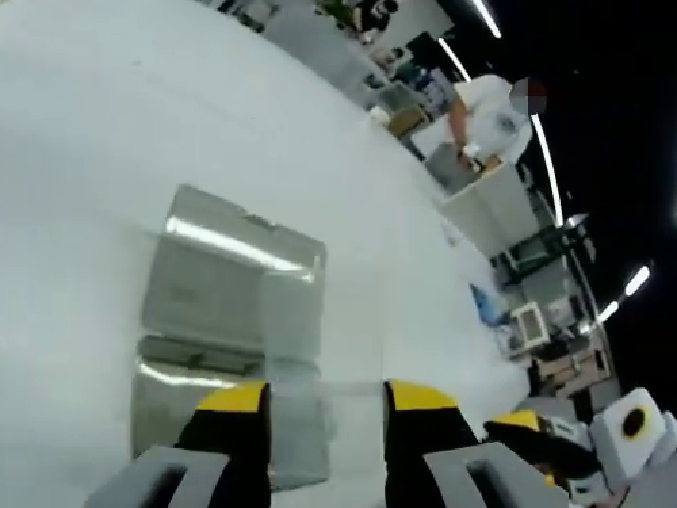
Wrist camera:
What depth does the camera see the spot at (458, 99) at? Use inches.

~49.6 in

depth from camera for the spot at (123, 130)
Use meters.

~0.250 m

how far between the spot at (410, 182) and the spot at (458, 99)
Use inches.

~27.4 in

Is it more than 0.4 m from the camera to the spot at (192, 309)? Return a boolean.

false

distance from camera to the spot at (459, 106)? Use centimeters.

~127.4 cm

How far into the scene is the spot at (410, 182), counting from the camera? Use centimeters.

~101.9 cm

